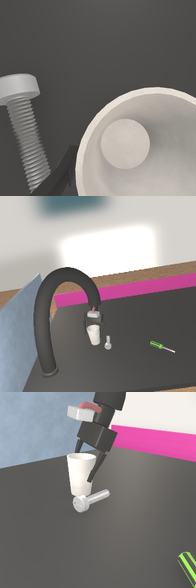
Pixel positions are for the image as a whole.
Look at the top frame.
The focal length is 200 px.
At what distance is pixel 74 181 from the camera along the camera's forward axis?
0.184 m

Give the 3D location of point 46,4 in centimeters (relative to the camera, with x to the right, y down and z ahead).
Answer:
(-5.2, -9.4, 20.3)

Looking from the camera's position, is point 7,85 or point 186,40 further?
point 186,40

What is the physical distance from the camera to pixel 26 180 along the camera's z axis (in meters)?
0.183

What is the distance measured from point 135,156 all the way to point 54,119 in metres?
0.084

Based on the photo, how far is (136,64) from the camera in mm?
197

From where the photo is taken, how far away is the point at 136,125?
0.186 m

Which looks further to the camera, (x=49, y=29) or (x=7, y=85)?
(x=49, y=29)

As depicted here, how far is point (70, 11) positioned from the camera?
202 mm

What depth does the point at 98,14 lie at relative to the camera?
20.2 centimetres

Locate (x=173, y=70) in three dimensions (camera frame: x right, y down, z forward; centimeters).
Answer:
(7.7, -2.8, 19.7)

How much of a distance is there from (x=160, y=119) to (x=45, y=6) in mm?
158

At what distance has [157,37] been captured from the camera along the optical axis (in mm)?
201

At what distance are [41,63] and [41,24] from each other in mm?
40

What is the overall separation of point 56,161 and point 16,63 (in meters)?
0.101

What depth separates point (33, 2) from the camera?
0.665 ft

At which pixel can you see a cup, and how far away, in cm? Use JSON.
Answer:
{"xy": [156, 148], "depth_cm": 16.9}

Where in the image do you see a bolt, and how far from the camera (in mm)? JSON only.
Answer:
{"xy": [22, 121], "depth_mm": 165}
